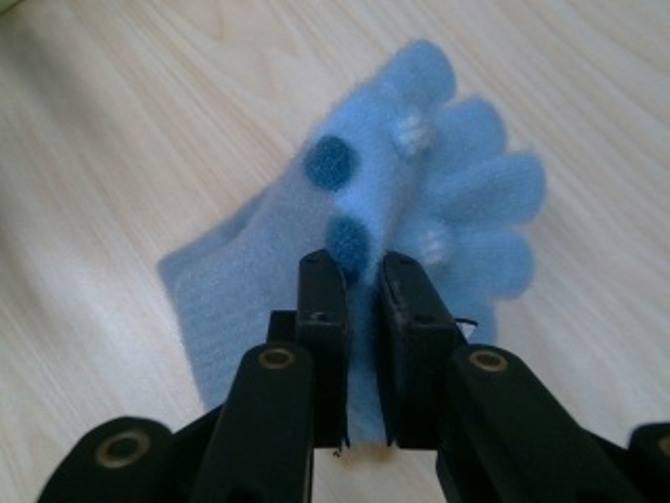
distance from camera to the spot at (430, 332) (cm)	6.9
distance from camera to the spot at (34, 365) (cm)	18.5
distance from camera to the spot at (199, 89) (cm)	20.8
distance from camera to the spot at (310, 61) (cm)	20.9
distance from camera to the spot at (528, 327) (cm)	18.0
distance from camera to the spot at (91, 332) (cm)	18.7
